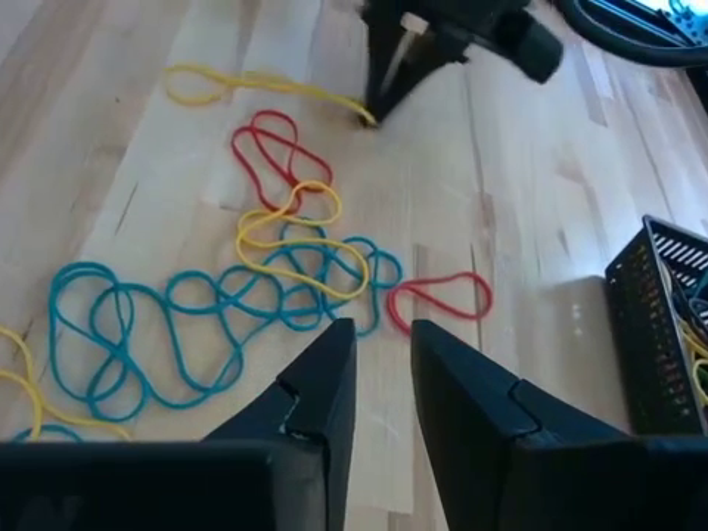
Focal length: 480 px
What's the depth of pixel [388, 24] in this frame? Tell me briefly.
Its depth is about 31.5 centimetres.
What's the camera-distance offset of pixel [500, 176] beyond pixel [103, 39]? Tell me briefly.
That's about 8.0 centimetres.
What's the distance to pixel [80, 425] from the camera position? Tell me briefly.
Pixel [80, 425] sits about 19.3 centimetres away.
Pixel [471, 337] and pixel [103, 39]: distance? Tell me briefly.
~29.2 centimetres
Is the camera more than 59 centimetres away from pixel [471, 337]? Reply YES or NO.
NO
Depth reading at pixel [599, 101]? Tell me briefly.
I'd estimate 50.0 centimetres.
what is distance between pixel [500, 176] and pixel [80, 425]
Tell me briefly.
Close to 32.0 centimetres.
